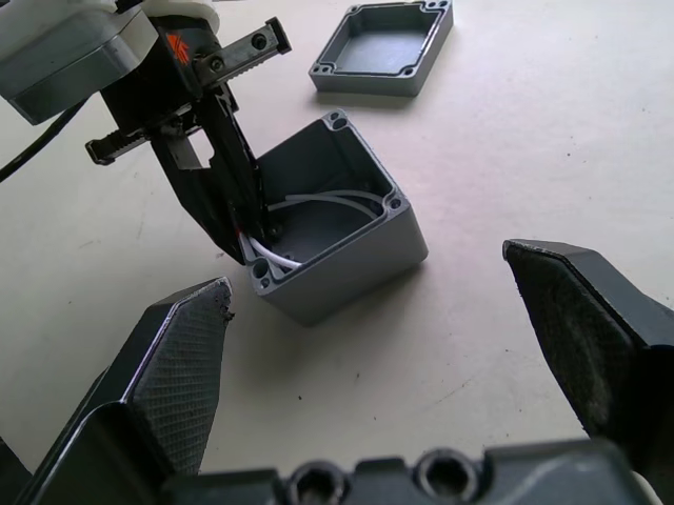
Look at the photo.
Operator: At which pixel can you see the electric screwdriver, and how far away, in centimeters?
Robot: not in view
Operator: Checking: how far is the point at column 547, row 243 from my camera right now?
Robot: 9.4 centimetres
